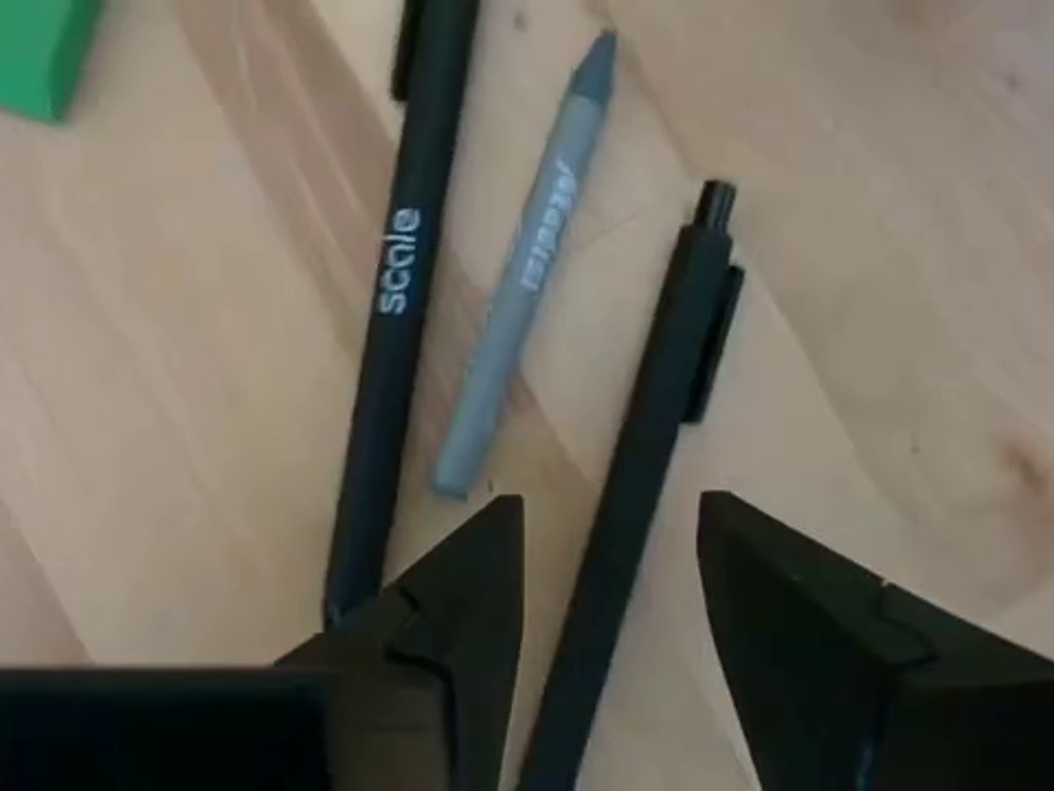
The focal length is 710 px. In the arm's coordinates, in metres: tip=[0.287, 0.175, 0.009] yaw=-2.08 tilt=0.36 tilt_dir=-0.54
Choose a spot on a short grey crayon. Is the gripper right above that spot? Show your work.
Short grey crayon: at (528, 262)
Spot straight below the gripper: (601, 506)
Offset right in the image ≈ -0.013 m
Offset up in the image ≈ 0.042 m
Image right, in the arm's axes = (cos(yaw), sin(yaw)) = (cos(-2.08), sin(-2.08)) = (-0.487, -0.873)
Image up, in the arm's axes = (-sin(yaw), cos(yaw)) = (0.873, -0.487)
Move = offset right · image right + offset up · image up = -0.013 · (-0.487, -0.873) + 0.042 · (0.873, -0.487) = (0.043, -0.009) m
New position = tip + move = (0.287, 0.175) + (0.043, -0.009) = (0.330, 0.166) m
Distance to move = √(0.043² + (-0.009)²) = 0.044 m
Lined up (within 0.02 m)? 0.044 ≥ 0.02, so no
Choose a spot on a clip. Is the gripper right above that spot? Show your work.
Clip: at (719, 341)
Spot straight below the gripper: (601, 506)
Offset right in the image ≈ 0.021 m
Offset up in the image ≈ 0.029 m
Image right, in the arm's axes = (cos(yaw), sin(yaw)) = (cos(-2.08), sin(-2.08)) = (-0.487, -0.873)
Image up, in the arm's axes = (-sin(yaw), cos(yaw)) = (0.873, -0.487)
Move = offset right · image right + offset up · image up = 0.021 · (-0.487, -0.873) + 0.029 · (0.873, -0.487) = (0.015, -0.032) m
New position = tip + move = (0.287, 0.175) + (0.015, -0.032) = (0.302, 0.143) m
Distance to move = √(0.015² + (-0.032)²) = 0.035 m
Lined up (within 0.02 m)? 0.035 ≥ 0.02, so no
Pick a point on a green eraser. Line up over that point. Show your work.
Green eraser: at (25, 51)
Spot straight below the gripper: (601, 506)
Offset right in the image ≈ -0.102 m
Offset up in the image ≈ 0.080 m
Image right, in the arm's axes = (cos(yaw), sin(yaw)) = (cos(-2.08), sin(-2.08)) = (-0.487, -0.873)
Image up, in the arm's axes = (-sin(yaw), cos(yaw)) = (0.873, -0.487)
Move = offset right · image right + offset up · image up = -0.102 · (-0.487, -0.873) + 0.080 · (0.873, -0.487) = (0.120, 0.050) m
New position = tip + move = (0.287, 0.175) + (0.120, 0.050) = (0.407, 0.225) m
Distance to move = √(0.120² + 0.050²) = 0.130 m
Lined up before moving (within 0.02 m)? 0.130 ≥ 0.02, so no
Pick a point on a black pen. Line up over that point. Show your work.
Black pen: at (659, 418)
Spot straight below the gripper: (601, 506)
Offset right in the image ≈ 0.010 m
Offset up in the image ≈ 0.016 m
Image right, in the arm's axes = (cos(yaw), sin(yaw)) = (cos(-2.08), sin(-2.08)) = (-0.487, -0.873)
Image up, in the arm's axes = (-sin(yaw), cos(yaw)) = (0.873, -0.487)
Move = offset right · image right + offset up · image up = 0.010 · (-0.487, -0.873) + 0.016 · (0.873, -0.487) = (0.009, -0.017) m
New position = tip + move = (0.287, 0.175) + (0.009, -0.017) = (0.296, 0.158) m
Distance to move = √(0.009² + (-0.017)²) = 0.019 m
Lined up before moving (within 0.02 m)? 0.019 < 0.02, so yes
